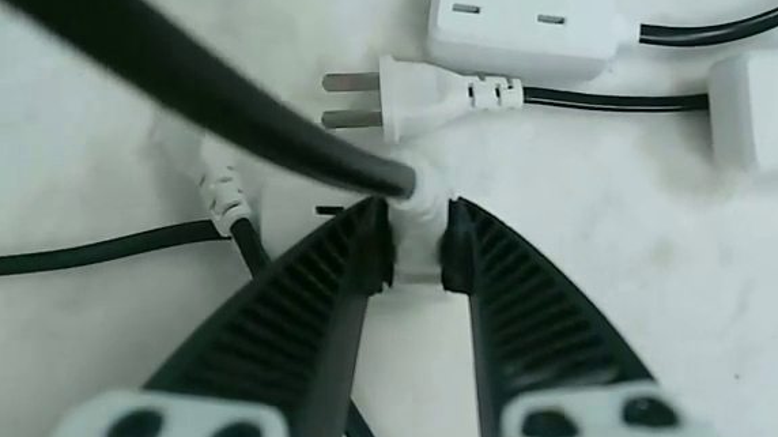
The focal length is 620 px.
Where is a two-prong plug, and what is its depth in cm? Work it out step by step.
Pixel: (423, 95)
Endpoints: (414, 135), (427, 64)
Apparent span = sqrt((427 - 414)^2 + (135 - 64)^2) = 72 px
Actual span ≈ 2.0 cm
Depth = focal length * actual span / apparent span = 620 * 2.0 / 72 = 17.2 cm
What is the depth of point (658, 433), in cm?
7.3
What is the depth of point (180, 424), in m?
0.07
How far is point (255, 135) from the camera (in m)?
0.06
